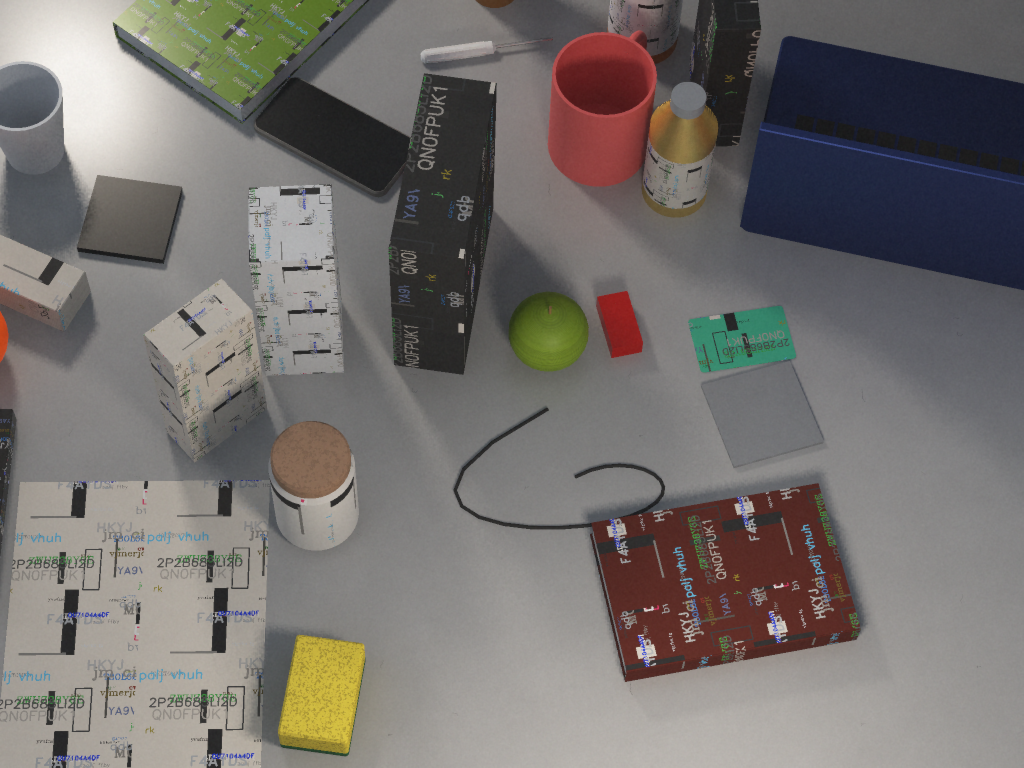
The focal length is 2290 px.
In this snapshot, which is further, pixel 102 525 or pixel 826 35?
pixel 826 35

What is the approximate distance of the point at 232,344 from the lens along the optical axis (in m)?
1.84

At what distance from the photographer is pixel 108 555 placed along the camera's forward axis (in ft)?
6.23

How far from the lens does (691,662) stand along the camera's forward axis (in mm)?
1847

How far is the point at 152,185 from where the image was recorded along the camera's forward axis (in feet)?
6.77

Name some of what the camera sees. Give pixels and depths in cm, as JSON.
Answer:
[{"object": "box", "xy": [296, 278], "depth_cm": 184.1}, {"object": "cup", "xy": [31, 117], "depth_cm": 208.3}]

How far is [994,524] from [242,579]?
63.2 centimetres

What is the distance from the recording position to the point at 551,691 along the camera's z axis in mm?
1851

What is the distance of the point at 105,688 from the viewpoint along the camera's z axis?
1.84 meters

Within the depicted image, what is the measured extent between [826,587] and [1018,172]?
1.522 ft

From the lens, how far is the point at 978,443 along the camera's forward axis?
1.97 meters

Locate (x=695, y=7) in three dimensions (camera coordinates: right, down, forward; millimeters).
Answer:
(175, -359, 2181)

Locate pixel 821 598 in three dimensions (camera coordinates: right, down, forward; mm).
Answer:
(253, 175, 1869)

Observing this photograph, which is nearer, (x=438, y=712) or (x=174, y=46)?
(x=438, y=712)

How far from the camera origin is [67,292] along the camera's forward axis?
1.98 m

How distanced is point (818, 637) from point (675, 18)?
60.3 centimetres

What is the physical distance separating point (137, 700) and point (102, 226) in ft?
1.47

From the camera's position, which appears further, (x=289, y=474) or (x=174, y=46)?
(x=174, y=46)
